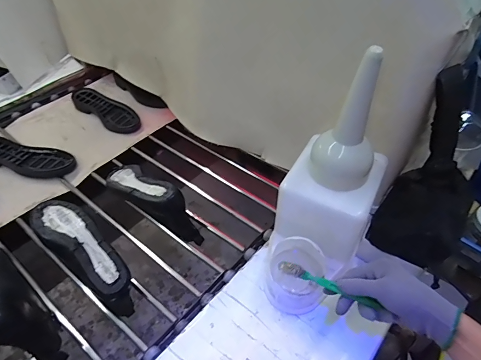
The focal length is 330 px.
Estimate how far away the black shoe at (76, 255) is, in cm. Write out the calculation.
Edge pixels: (32, 209), (134, 312)
Actual size across the view ≈ 26.6 cm
Size in the image = sqrt((134 - 32)^2 + (312 - 209)^2) = 145 px
Distance from the camera = focal length * actual size / size in the image = 330 * 26.6 / 145 = 60.5 cm
